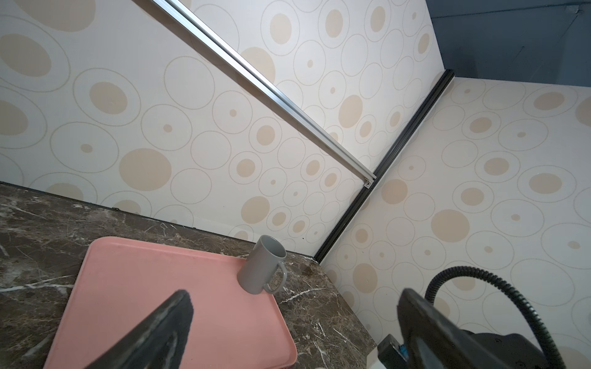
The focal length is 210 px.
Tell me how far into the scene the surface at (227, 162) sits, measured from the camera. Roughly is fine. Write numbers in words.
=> Sixty centimetres
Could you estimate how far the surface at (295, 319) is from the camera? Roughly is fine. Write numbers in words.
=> Fifty-three centimetres
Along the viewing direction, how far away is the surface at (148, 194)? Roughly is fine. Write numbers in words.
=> Fifty-three centimetres
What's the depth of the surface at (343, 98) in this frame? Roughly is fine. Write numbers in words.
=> Sixty-eight centimetres
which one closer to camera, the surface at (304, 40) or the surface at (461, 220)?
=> The surface at (304, 40)
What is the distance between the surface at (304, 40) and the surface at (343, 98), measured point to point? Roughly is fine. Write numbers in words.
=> Twenty-one centimetres
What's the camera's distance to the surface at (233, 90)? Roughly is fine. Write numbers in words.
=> Fifty-two centimetres
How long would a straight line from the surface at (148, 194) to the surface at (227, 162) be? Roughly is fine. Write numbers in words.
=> Twenty-one centimetres
